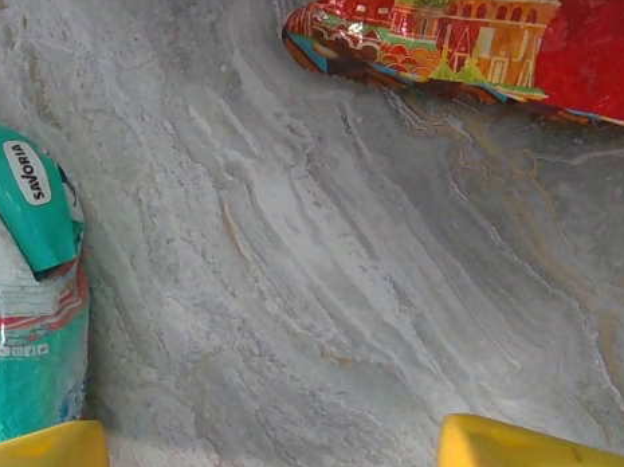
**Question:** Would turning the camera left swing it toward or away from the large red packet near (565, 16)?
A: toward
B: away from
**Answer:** B

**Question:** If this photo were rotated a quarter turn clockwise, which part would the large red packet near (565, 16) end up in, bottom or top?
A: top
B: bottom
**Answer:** B

